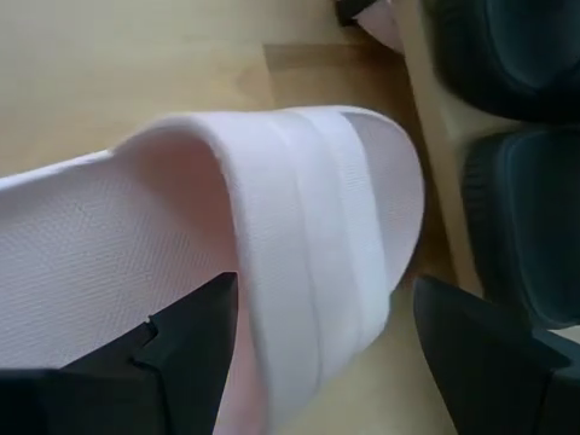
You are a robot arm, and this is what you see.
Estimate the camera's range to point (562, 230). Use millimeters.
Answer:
154 millimeters
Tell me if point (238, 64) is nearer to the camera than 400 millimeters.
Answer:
Yes
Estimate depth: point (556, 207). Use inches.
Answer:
6.0 inches
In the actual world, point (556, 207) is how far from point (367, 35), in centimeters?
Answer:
12.7 centimeters
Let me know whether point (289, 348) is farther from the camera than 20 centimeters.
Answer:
No
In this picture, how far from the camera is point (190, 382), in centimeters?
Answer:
6.9 centimeters
